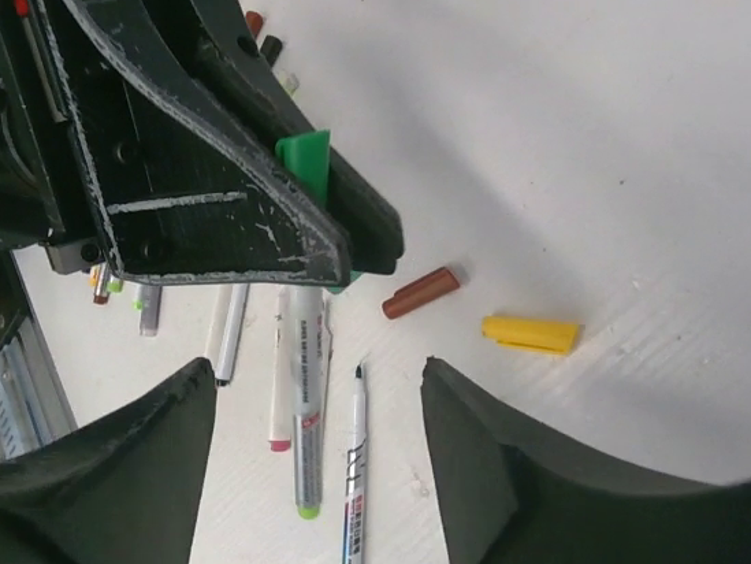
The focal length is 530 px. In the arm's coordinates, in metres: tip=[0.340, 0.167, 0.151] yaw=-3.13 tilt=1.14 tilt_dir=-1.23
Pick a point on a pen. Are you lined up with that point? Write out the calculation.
Pen: at (354, 507)
Going straight down, the gripper lands at: (482, 376)
Gap right in the image ~ -0.070 m
Gap up in the image ~ -0.067 m
Image right, in the arm's axes = (cos(yaw), sin(yaw)) = (cos(-3.13), sin(-3.13)) = (-1.000, -0.012)
Image up, in the arm's axes = (-sin(yaw), cos(yaw)) = (0.012, -1.000)
Move = gap right * image right + gap up * image up = -0.070 * (-1.000, -0.012) + (-0.067) * (0.012, -1.000) = (0.069, 0.068) m
Goal = tip + move = (0.340, 0.167) + (0.069, 0.068) = (0.409, 0.235) m
Length of the move = sqrt(0.069**2 + 0.068**2) = 0.097 m
Lined up (within 0.02 m)? 0.097 >= 0.02, so no
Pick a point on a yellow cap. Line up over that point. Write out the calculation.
Yellow cap: at (551, 337)
Going straight down, the gripper lands at: (482, 376)
Gap right in the image ~ 0.034 m
Gap up in the image ~ 0.016 m
Image right, in the arm's axes = (cos(yaw), sin(yaw)) = (cos(-3.13), sin(-3.13)) = (-1.000, -0.012)
Image up, in the arm's axes = (-sin(yaw), cos(yaw)) = (0.012, -1.000)
Move = gap right * image right + gap up * image up = 0.034 * (-1.000, -0.012) + 0.016 * (0.012, -1.000) = (-0.034, -0.016) m
Goal = tip + move = (0.340, 0.167) + (-0.034, -0.016) = (0.306, 0.151) m
Length of the move = sqrt((-0.034)**2 + (-0.016)**2) = 0.038 m
Lined up before the move (within 0.02 m)? 0.038 >= 0.02, so no
